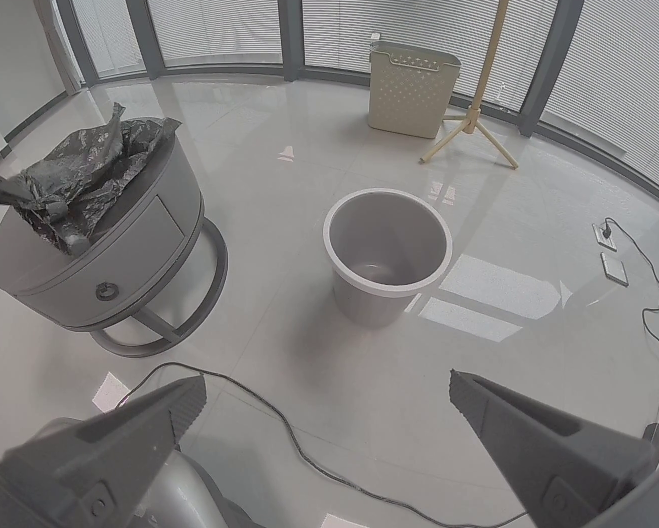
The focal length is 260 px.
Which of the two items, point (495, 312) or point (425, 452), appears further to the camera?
point (495, 312)

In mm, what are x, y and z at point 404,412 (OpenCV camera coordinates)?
(158, 313, 496)

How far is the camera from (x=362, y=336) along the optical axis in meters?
0.590

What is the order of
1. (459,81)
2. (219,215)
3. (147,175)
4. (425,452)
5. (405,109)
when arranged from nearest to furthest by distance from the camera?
(147,175)
(425,452)
(219,215)
(405,109)
(459,81)

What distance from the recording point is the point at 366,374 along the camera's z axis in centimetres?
54.4

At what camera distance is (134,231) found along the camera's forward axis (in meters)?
0.340

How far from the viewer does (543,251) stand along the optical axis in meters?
0.722

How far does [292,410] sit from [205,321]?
0.299 metres

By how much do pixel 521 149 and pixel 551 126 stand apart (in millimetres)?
409

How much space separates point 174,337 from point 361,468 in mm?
495

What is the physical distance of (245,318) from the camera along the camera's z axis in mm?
612

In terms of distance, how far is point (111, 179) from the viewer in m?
0.338

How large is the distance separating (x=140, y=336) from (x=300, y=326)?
1.376ft

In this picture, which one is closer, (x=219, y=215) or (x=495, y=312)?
(x=495, y=312)

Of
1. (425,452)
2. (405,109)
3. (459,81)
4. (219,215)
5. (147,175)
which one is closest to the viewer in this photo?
(147,175)

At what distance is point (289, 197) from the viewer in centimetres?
84.1

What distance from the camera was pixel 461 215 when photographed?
0.803 metres

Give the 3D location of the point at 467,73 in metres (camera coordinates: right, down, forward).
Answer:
(0.791, -1.061, 1.149)

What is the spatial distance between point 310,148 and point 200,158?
0.475m

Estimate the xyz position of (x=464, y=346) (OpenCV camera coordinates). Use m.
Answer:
(0.322, 0.198, 0.571)

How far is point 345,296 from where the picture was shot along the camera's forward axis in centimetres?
52.8

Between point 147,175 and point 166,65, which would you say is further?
point 166,65

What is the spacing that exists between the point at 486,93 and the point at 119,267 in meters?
1.801
